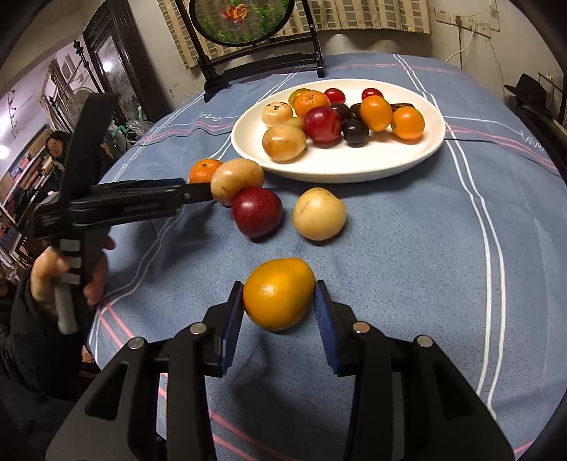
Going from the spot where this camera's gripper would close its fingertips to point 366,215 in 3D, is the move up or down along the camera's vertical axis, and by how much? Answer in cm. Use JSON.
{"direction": "up", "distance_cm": 4.9}

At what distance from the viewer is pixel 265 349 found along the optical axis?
11.9 centimetres

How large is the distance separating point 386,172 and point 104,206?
20.1 cm

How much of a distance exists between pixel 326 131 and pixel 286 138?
0.041 metres

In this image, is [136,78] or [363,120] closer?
[363,120]

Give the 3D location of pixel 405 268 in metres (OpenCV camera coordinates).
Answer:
(0.083, 0.024, 0.126)

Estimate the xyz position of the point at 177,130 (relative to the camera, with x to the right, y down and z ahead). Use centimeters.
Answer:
(-23.0, -22.7, 41.0)

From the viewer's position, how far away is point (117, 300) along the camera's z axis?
0.163 metres

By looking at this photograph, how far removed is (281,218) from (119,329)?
6.81 inches

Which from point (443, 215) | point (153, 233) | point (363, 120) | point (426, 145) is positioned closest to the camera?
point (443, 215)

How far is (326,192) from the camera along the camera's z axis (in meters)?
0.145

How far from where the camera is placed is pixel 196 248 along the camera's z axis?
0.614ft

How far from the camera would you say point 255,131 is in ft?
0.869

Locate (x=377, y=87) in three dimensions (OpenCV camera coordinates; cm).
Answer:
(14.7, -21.8, 25.2)

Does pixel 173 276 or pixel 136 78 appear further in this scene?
pixel 136 78

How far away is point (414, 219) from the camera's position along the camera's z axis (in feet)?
0.465

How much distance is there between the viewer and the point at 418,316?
0.106 meters

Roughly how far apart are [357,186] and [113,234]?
0.321 m

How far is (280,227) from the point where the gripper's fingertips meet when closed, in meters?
0.060

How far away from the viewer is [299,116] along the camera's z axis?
24.5 cm

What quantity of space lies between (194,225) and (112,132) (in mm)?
2147

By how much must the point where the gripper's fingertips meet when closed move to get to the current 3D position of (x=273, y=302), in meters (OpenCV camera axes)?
(-0.005, -0.003, -0.030)

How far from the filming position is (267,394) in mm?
100

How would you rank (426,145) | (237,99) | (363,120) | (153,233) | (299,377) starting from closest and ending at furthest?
(299,377)
(426,145)
(363,120)
(153,233)
(237,99)

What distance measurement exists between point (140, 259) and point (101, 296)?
0.064 m

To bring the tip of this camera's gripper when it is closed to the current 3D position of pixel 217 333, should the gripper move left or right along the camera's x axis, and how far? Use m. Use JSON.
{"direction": "left", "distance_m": 0.024}
